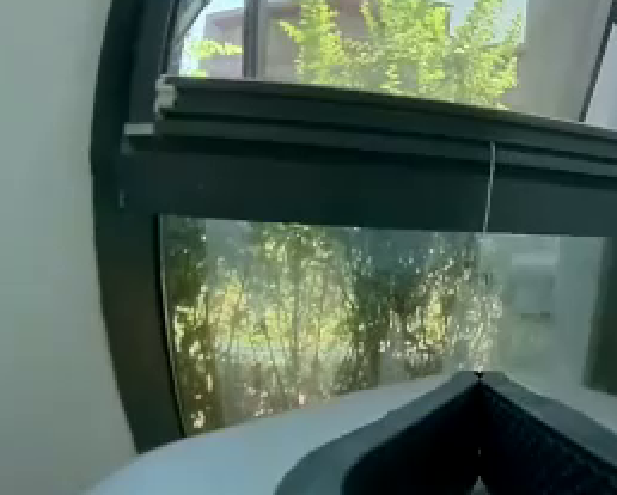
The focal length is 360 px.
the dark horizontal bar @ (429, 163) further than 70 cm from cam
no
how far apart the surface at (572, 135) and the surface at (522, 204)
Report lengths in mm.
101 mm
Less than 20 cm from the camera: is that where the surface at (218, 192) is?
no
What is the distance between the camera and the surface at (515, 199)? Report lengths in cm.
33.9 cm
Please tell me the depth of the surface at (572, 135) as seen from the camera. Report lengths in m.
0.308 m
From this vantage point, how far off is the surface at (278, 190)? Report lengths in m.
0.377 m
